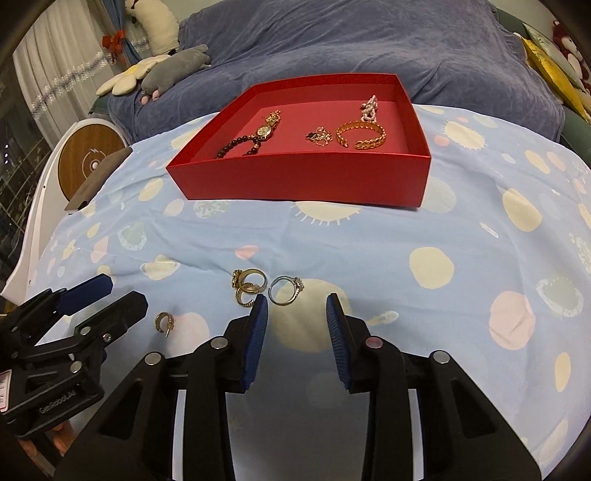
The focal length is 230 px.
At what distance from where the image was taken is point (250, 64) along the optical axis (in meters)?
0.744

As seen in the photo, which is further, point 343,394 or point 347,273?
point 347,273

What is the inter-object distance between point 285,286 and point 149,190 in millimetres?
258

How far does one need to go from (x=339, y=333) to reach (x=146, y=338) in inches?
6.21

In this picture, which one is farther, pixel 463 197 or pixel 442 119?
pixel 442 119

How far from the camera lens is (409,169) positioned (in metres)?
0.136

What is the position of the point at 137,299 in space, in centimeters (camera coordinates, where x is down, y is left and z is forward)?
(3.6, 9.5, 11.0)

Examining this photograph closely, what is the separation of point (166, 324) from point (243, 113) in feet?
1.016

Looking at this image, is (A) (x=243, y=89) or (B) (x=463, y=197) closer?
(B) (x=463, y=197)

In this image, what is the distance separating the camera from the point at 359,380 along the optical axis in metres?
0.061

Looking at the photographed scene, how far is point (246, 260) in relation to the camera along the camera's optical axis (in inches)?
6.64

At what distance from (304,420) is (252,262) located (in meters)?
0.115

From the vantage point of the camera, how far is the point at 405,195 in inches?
6.13

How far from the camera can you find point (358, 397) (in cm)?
10.1

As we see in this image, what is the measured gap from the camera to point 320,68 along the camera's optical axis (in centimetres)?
59.9

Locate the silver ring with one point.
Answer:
[285, 291]

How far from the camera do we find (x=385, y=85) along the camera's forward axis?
0.266 metres

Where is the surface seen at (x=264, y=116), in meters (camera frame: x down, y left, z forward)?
(-0.200, 0.051, 0.327)
